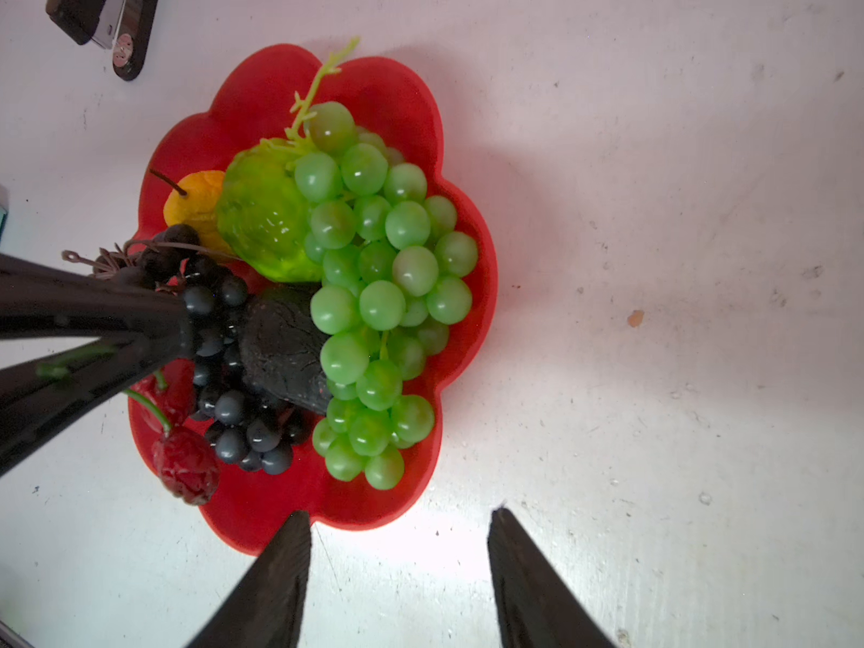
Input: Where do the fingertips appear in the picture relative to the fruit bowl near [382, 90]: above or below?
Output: Below.
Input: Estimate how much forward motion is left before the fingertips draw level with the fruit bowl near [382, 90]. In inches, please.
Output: 5.8 in.
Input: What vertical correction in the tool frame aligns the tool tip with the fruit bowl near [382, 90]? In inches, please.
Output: Up by 4.1 in.
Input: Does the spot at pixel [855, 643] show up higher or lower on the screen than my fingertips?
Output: Lower.
